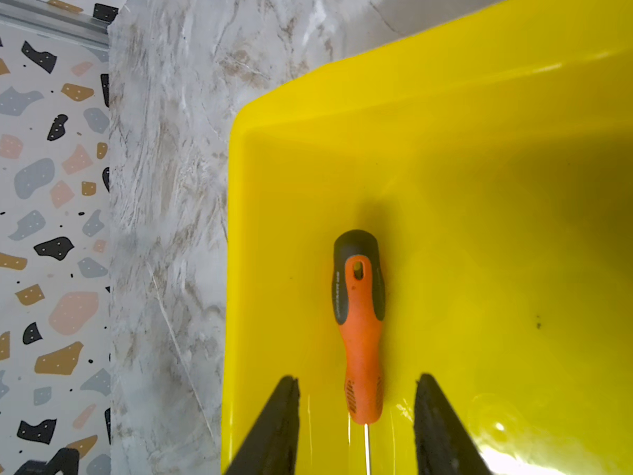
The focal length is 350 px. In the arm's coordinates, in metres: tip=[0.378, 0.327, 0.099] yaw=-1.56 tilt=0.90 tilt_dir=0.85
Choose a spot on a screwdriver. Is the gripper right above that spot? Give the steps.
Screwdriver: pixel (359, 285)
Going straight down, the gripper lands at: (479, 336)
Gap right in the picture ≈ -0.044 m
Gap up in the picture ≈ 0.017 m
Picture right, in the arm's axes = (cos(yaw), sin(yaw)) = (cos(-1.56), sin(-1.56)) = (0.011, -1.000)
Picture up, in the arm's axes = (-sin(yaw), cos(yaw)) = (1.000, 0.011)
Move = gap right × picture right + gap up × picture up = -0.044 × (0.011, -1.000) + 0.017 × (1.000, 0.011) = (0.017, 0.044) m
Target = tip + move = (0.378, 0.327) + (0.017, 0.044) = (0.395, 0.371) m
Length of the move = √(0.017² + 0.044²) = 0.047 m
Lined up (within 0.02 m)? 0.047 ≥ 0.02, so no
